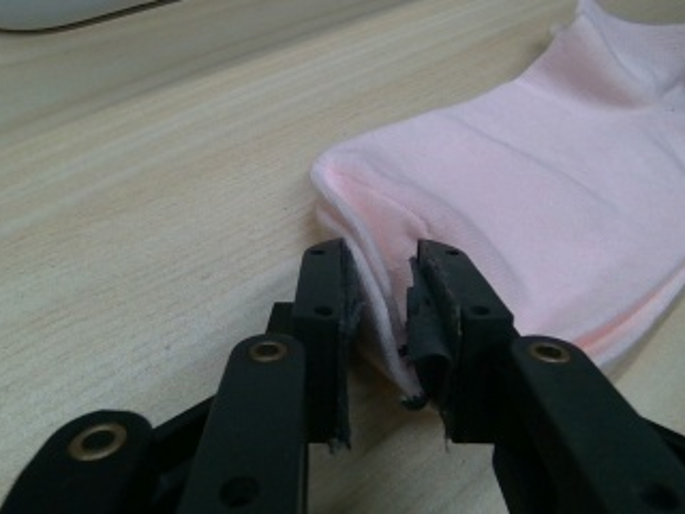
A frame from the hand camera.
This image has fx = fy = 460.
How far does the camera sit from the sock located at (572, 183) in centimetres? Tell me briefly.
13.4 centimetres, roughly.

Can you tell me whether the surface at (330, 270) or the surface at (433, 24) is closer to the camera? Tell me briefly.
The surface at (330, 270), it seems.

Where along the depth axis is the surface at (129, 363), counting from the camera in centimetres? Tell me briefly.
10.0 centimetres.

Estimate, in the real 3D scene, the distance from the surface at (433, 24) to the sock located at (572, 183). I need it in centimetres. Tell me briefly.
About 9.4 centimetres, straight-line.

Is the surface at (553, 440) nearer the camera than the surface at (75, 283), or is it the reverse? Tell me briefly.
Looks like the surface at (553, 440).

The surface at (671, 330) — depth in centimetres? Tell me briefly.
It's roughly 12.1 centimetres from the lens.

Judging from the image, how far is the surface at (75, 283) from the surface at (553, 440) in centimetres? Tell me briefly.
That's roughly 10.4 centimetres.

